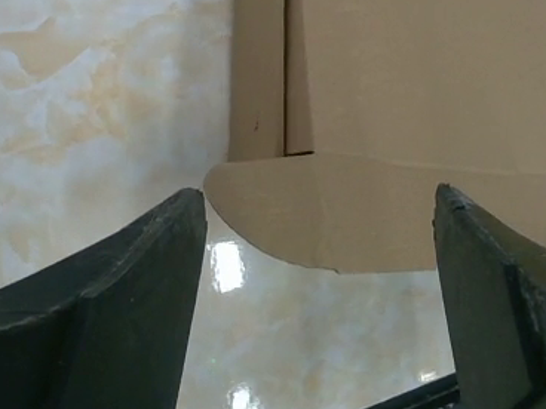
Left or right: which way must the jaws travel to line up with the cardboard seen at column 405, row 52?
Right.
